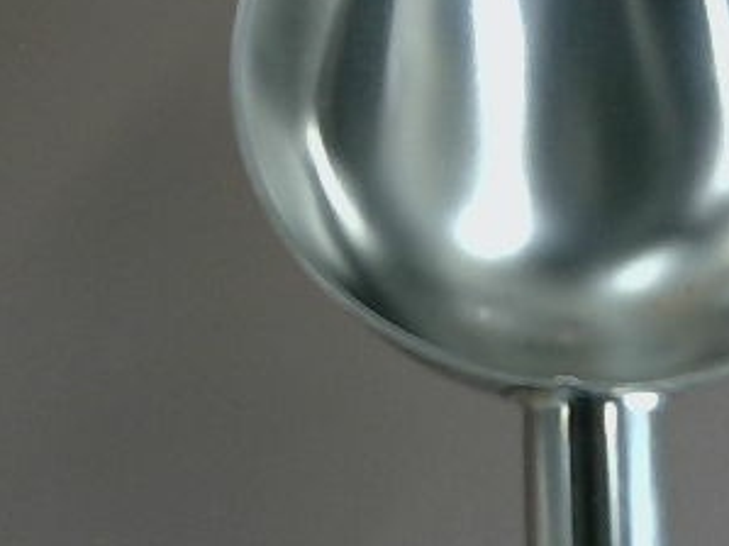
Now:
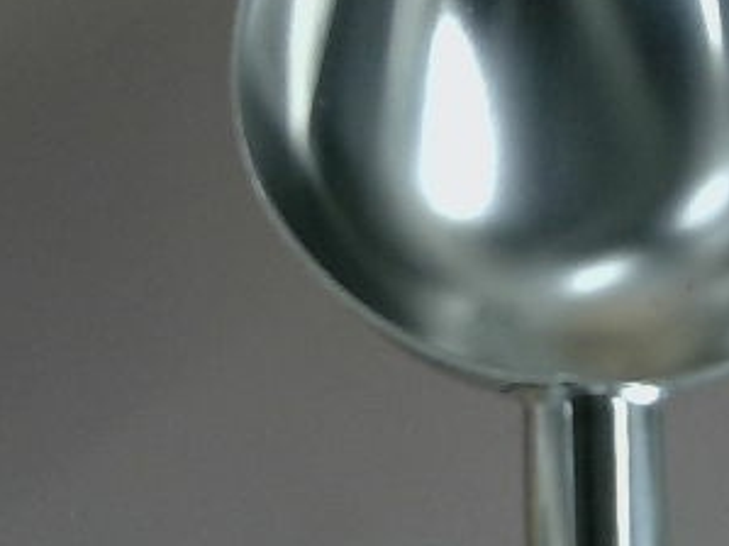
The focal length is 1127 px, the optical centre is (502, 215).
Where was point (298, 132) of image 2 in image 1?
moved
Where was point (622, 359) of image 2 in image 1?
moved
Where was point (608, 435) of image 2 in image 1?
moved
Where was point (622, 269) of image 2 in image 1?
moved
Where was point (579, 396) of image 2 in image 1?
on the gripper
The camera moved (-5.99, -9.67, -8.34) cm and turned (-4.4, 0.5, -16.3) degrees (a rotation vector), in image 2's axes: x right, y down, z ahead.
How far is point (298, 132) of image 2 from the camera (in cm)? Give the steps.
Same point in image 1: it moved, so can't triangulate
Depth by eye: about 13.1 cm
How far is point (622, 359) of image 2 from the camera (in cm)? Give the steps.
Same point in image 1: it moved, so can't triangulate
Depth by eye: about 12.3 cm
